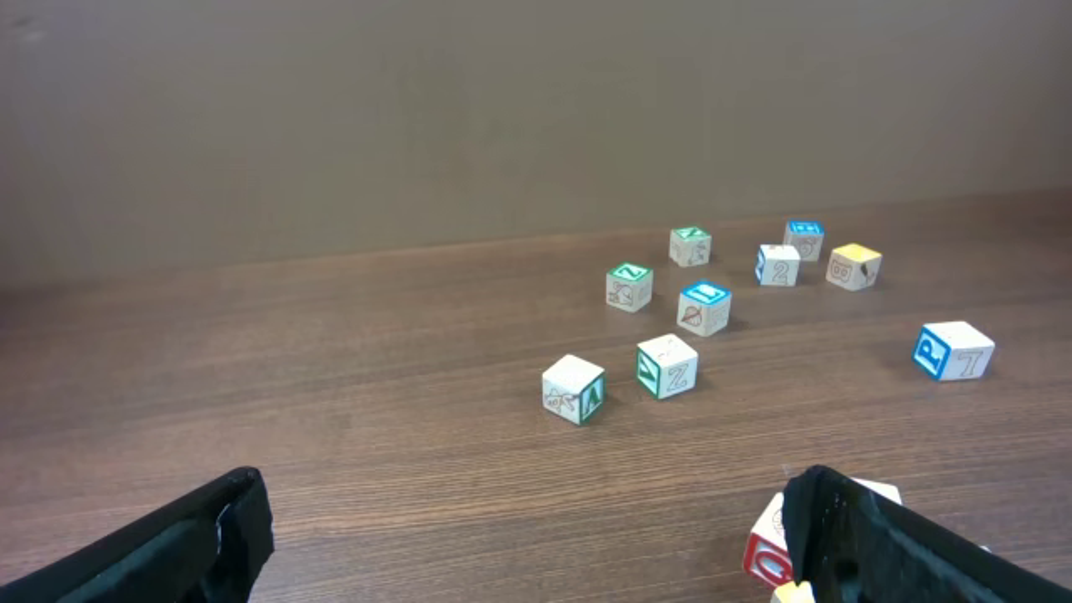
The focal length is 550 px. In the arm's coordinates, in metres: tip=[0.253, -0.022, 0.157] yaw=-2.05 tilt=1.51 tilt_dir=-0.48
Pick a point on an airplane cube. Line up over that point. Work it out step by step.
Airplane cube: pixel (706, 300)
Spot straight below the gripper: below the image
Gap right in the image ≈ 0.125 m
Gap up in the image ≈ 0.305 m
Image right, in the arm's axes = (cos(yaw), sin(yaw)) = (cos(-2.05), sin(-2.05)) = (-0.461, -0.887)
Image up, in the arm's axes = (-sin(yaw), cos(yaw)) = (0.887, -0.461)
Move = gap right · image right + gap up · image up = 0.125 · (-0.461, -0.887) + 0.305 · (0.887, -0.461) = (0.213, -0.251) m
Target = tip + move = (0.253, -0.022) + (0.213, -0.251) = (0.466, -0.273) m
Distance to move = √(0.213² + (-0.251)²) = 0.329 m
Already lined up (within 0.02 m)? 0.329 ≥ 0.02, so no
